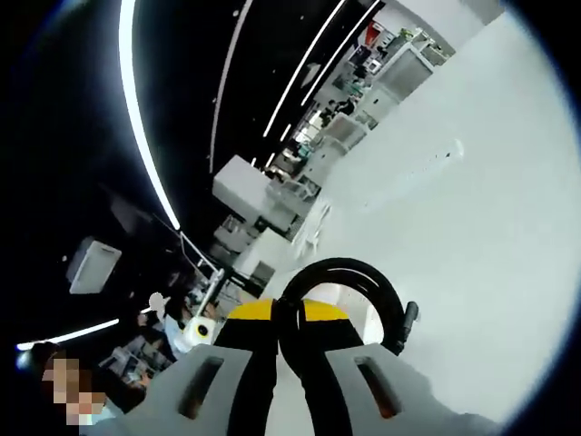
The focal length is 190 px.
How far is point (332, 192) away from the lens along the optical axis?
819 mm

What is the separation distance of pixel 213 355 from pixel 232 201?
5.296 m

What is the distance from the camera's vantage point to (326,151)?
2.684 metres

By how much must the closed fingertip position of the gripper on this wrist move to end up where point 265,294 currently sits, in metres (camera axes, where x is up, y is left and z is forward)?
(-0.253, 0.107, 0.592)

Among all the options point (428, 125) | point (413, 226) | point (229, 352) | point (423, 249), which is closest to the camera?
point (229, 352)

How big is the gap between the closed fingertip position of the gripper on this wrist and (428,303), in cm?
14.8

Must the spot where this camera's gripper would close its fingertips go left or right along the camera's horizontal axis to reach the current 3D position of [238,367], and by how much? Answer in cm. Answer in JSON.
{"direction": "left", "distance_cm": 3.0}

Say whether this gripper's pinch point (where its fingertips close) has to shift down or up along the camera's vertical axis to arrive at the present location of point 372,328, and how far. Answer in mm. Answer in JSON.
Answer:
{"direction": "down", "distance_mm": 89}

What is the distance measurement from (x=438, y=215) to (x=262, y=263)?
7.154 feet

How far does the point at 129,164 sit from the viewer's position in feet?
6.601

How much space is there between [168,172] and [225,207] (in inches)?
99.43

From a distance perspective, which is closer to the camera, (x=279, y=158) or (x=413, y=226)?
(x=413, y=226)

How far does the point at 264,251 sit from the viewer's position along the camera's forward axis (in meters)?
2.304

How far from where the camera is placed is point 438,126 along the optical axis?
1.007ft

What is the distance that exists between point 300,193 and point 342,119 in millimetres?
1890

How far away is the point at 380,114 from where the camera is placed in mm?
1818

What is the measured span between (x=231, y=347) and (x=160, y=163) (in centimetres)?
364.9

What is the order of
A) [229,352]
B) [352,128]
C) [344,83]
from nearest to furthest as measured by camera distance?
[229,352] < [352,128] < [344,83]

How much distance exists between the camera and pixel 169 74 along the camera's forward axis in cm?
156.1

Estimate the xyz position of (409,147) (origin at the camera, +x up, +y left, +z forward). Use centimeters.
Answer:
(17.7, -30.5, 39.6)

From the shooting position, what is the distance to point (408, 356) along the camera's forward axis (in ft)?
0.425

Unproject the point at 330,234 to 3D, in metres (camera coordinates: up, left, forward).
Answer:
(-0.048, -0.115, 0.529)

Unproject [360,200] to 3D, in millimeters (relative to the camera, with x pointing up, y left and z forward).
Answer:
(46, -192, 494)

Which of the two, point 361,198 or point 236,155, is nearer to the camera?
point 361,198

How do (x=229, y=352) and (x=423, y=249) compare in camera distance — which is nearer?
(x=229, y=352)

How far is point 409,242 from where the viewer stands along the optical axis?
241mm

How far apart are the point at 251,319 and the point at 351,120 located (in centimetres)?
234.9
